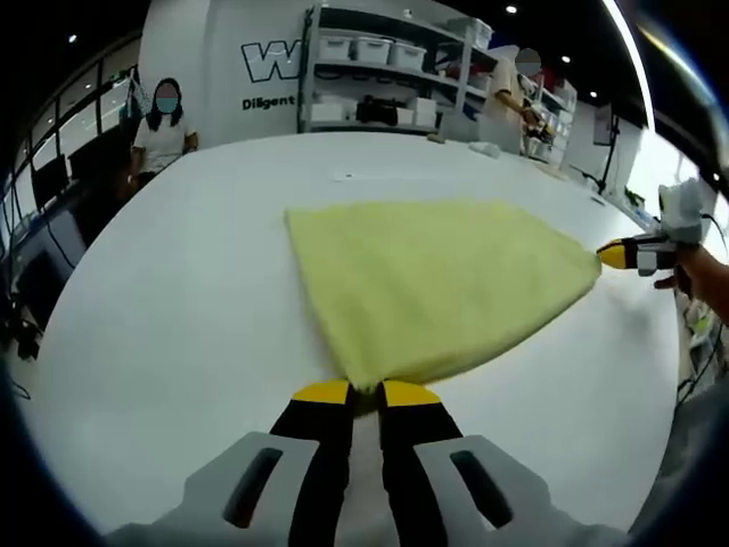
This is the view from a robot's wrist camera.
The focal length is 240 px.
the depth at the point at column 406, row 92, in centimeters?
218.4 cm.
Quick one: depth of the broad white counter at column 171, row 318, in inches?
5.3 in.
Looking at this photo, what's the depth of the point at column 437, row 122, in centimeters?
201.7 cm.
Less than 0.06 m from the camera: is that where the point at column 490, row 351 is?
Nope.
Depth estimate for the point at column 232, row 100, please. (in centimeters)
158.3 cm.
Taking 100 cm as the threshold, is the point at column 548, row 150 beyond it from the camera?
Yep.
